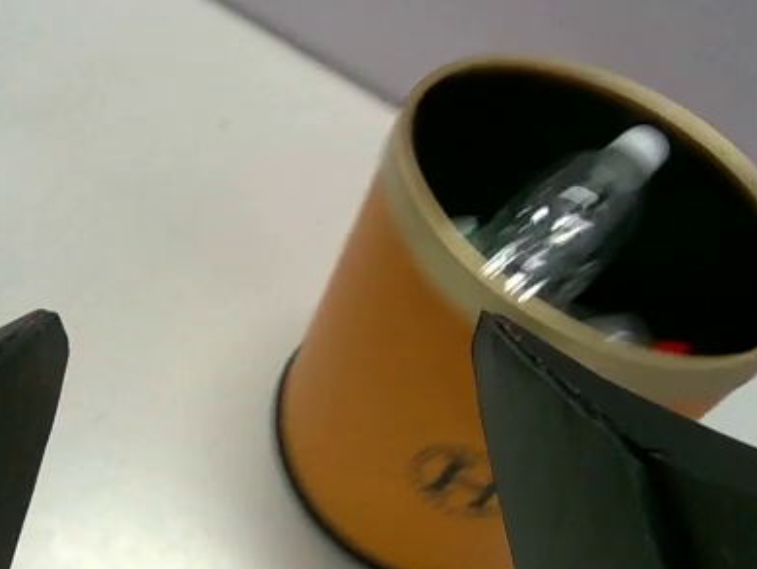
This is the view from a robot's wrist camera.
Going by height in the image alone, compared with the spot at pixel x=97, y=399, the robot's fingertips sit higher.
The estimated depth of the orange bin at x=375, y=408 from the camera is 41 centimeters.
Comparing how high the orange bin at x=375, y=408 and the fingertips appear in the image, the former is lower.
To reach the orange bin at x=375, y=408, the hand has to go right.
